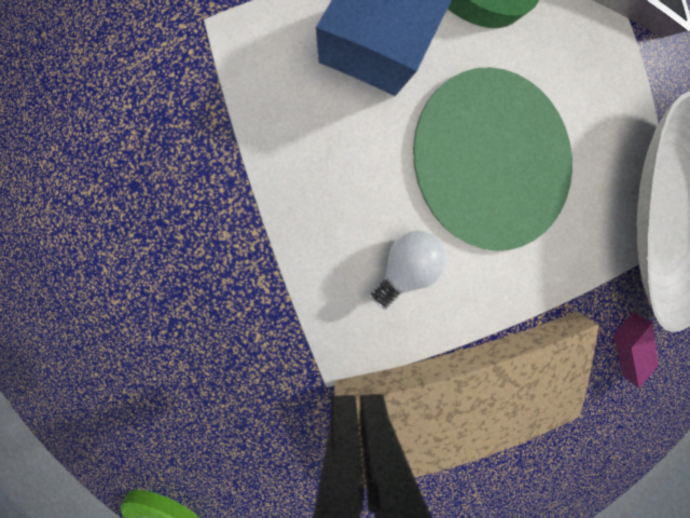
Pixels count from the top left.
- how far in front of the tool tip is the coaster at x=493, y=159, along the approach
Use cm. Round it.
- About 7 cm.
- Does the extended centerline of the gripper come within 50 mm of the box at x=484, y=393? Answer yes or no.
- No.
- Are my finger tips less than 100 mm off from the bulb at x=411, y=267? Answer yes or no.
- Yes.
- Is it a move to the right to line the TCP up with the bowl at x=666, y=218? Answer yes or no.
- Yes.
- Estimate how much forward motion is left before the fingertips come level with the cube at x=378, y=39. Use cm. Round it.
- About 3 cm.
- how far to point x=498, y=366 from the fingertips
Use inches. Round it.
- About 4 in.
